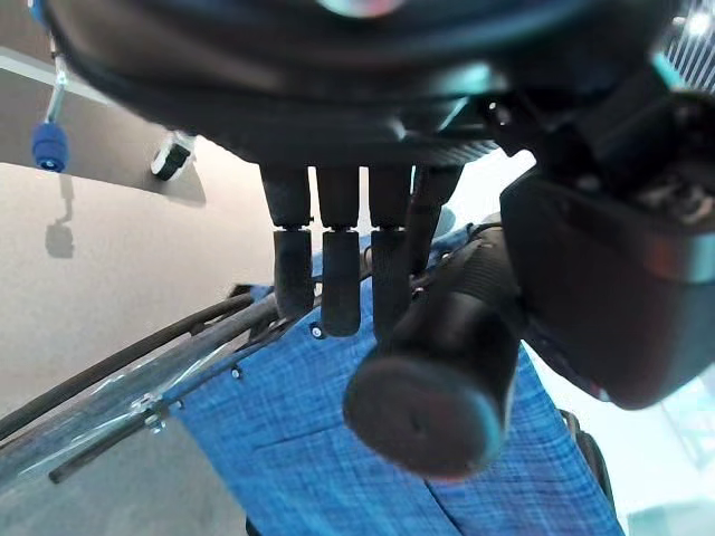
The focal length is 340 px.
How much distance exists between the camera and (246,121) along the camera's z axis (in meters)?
0.063

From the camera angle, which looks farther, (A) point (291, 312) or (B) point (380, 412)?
(A) point (291, 312)

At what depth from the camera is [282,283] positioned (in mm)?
141

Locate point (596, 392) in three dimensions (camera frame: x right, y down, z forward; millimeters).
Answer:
(49, 24, 74)

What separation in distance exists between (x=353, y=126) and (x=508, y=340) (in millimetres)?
56

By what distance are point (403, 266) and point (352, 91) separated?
7.9 cm

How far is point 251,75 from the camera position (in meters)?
0.054

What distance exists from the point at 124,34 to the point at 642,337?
0.095 m

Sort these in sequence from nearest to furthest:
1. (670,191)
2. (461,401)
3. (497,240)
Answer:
(670,191) < (461,401) < (497,240)

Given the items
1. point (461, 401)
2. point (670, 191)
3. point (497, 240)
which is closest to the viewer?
point (670, 191)

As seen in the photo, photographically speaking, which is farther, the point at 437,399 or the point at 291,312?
the point at 291,312

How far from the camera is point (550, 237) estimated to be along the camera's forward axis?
0.204 ft

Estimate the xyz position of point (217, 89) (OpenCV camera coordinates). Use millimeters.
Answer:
(-26, -32, 56)

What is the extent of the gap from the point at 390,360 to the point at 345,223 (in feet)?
0.243

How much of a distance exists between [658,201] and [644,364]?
3.0cm

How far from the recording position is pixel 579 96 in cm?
5.2

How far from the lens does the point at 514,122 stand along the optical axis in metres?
0.060

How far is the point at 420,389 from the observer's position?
73 millimetres

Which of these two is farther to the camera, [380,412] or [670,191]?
[380,412]

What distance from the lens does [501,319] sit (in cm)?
7.6

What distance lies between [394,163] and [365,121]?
3.0cm

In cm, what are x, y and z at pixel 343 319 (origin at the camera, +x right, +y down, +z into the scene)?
(-1.2, 1.6, 13.9)

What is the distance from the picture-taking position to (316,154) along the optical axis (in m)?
0.079
